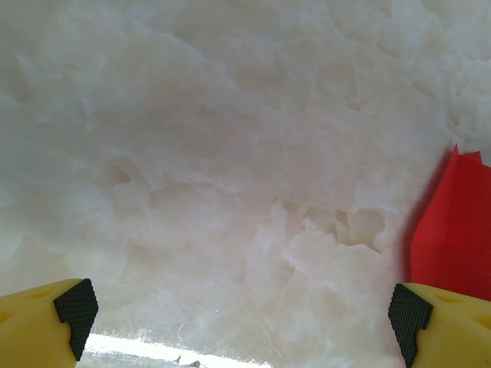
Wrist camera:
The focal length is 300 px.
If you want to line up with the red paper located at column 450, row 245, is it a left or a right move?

right

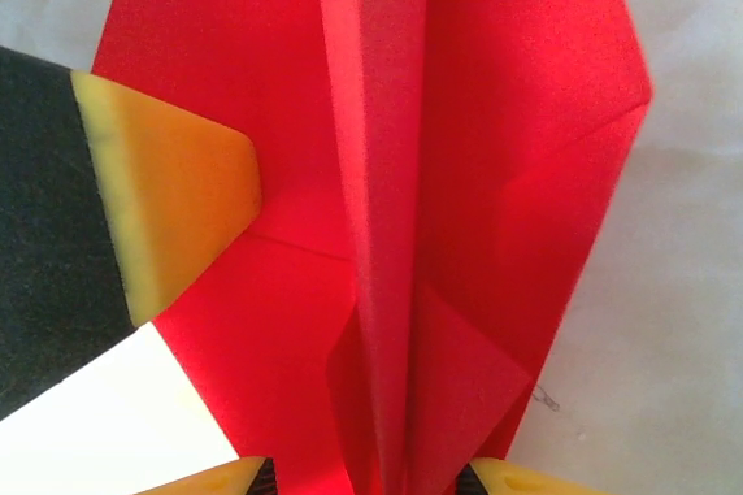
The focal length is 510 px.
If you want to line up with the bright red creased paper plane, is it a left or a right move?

right

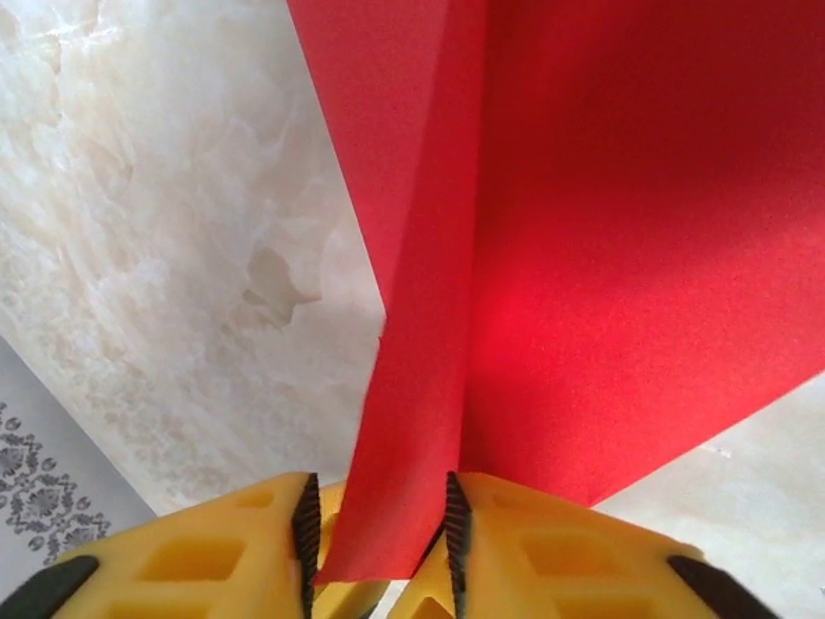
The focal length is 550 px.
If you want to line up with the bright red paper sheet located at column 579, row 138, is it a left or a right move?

right

